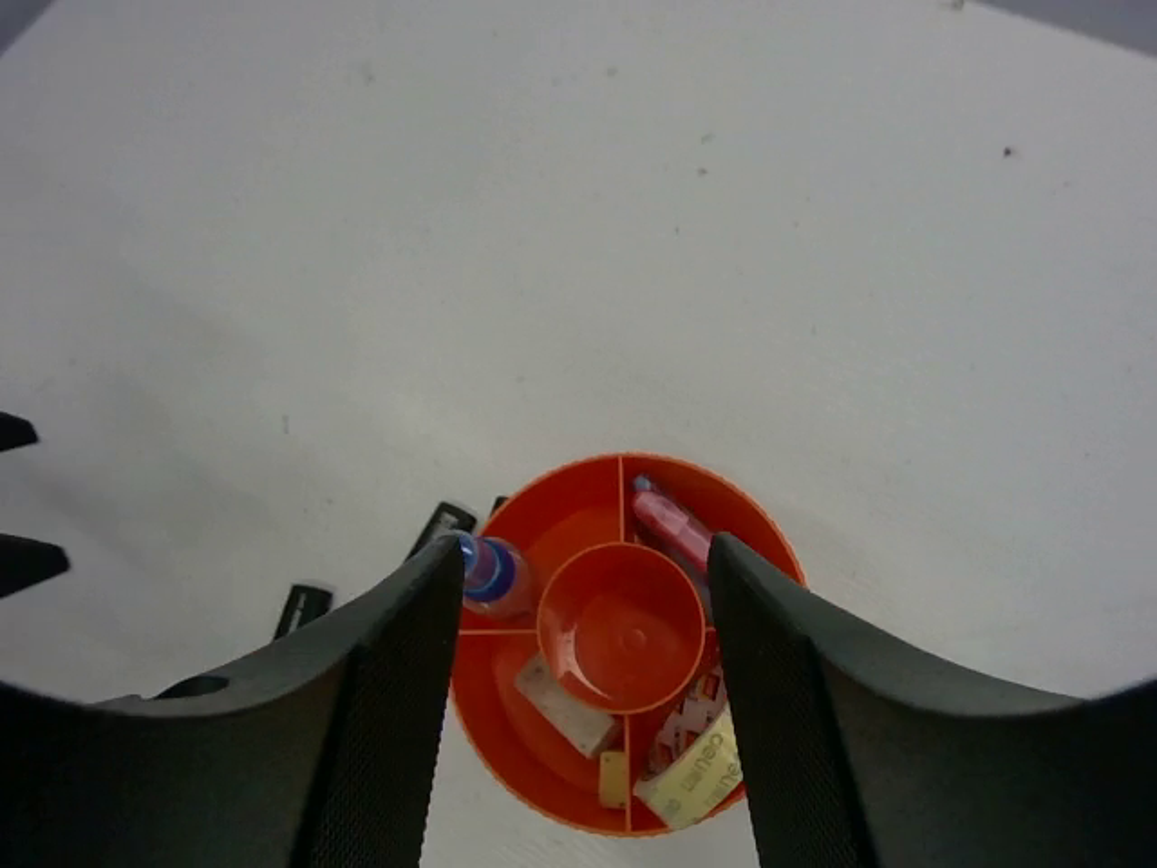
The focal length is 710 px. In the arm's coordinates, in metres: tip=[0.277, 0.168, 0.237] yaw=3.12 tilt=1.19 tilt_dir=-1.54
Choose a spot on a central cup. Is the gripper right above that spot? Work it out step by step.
Central cup: at (620, 610)
Spot straight below the gripper: (638, 604)
Offset right in the picture ~ -0.008 m
Offset up in the picture ~ -0.002 m
Picture right, in the arm's axes = (cos(yaw), sin(yaw)) = (cos(3.12), sin(3.12)) = (-1.000, 0.022)
Picture up, in the arm's axes = (-sin(yaw), cos(yaw)) = (-0.022, -1.000)
Move = offset right * picture right + offset up * picture up = -0.008 * (-1.000, 0.022) + (-0.002) * (-0.022, -1.000) = (0.008, 0.002) m
Target = tip + move = (0.277, 0.168) + (0.008, 0.002) = (0.285, 0.170) m
Length of the move = sqrt(0.008**2 + 0.002**2) = 0.008 m
Lined up (within 0.02 m)? 0.008 < 0.02, so yes
